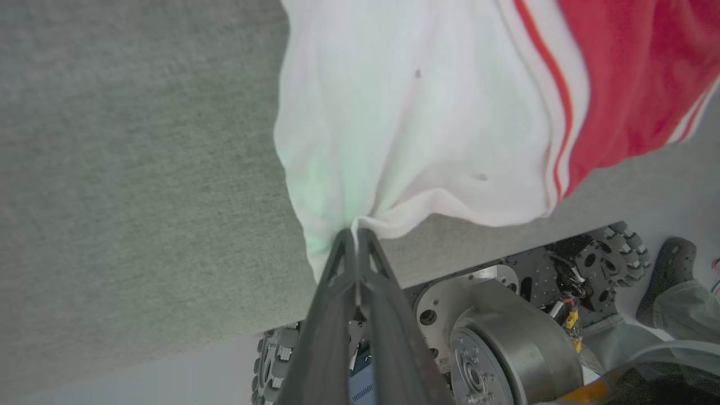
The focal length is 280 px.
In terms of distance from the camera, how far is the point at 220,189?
110 millimetres

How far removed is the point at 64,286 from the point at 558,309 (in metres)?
0.621

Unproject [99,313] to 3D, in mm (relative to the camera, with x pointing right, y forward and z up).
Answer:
(-118, 121, -54)

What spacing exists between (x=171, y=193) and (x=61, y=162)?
0.038m

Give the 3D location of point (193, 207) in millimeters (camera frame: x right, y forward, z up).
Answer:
(-67, 110, -5)

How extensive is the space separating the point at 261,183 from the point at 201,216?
28 mm

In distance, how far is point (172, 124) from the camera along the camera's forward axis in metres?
0.097

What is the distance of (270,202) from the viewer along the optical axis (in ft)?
0.382

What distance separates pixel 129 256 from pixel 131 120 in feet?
0.190

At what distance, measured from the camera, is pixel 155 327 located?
0.427 ft

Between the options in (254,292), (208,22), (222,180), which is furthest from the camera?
(254,292)

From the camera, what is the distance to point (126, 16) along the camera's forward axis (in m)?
0.083

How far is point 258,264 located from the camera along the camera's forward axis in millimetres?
127

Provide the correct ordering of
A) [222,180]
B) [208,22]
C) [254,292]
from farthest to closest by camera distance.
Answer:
[254,292] > [222,180] > [208,22]

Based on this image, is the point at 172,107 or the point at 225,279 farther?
the point at 225,279

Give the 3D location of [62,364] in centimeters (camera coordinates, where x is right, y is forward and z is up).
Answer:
(-14.7, 12.7, -8.5)

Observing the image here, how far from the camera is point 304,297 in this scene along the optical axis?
5.61 inches

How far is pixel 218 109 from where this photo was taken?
0.323ft

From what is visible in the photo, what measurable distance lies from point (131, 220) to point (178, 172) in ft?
0.095

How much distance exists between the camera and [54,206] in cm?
9.9

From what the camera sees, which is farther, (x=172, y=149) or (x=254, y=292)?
(x=254, y=292)

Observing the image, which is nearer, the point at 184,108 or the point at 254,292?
the point at 184,108
